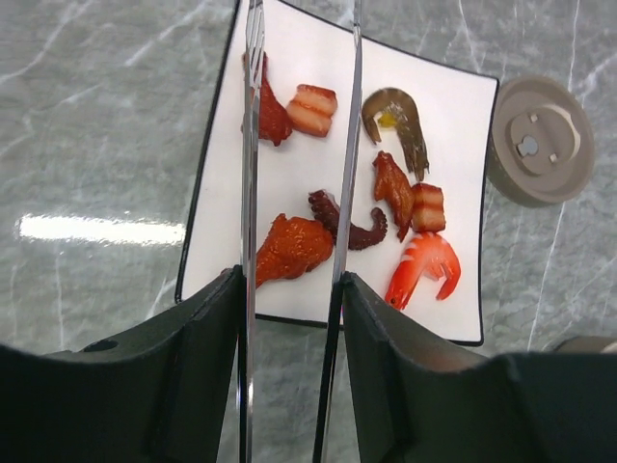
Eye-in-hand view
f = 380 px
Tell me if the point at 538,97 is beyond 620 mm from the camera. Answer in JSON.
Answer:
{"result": false}
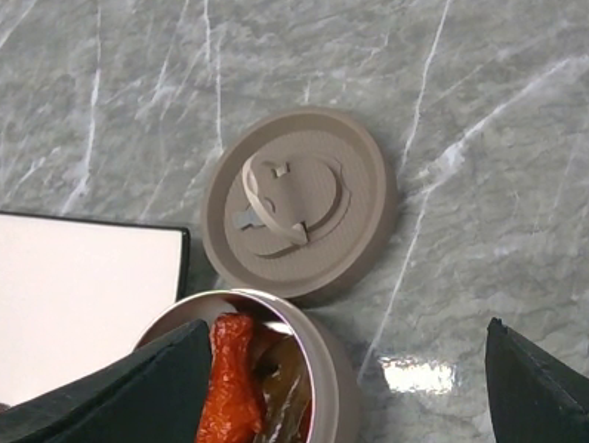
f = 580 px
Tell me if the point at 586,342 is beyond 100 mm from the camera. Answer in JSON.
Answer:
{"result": true}
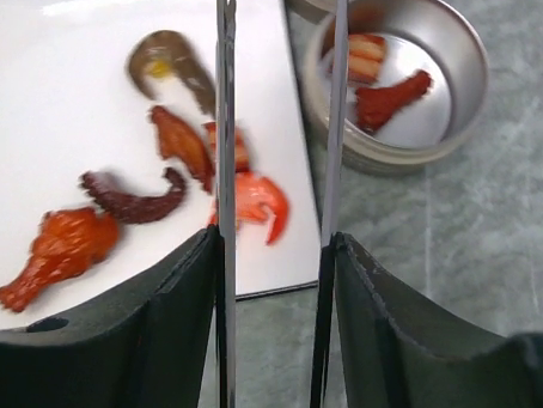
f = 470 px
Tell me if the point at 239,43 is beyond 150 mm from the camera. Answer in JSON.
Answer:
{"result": true}
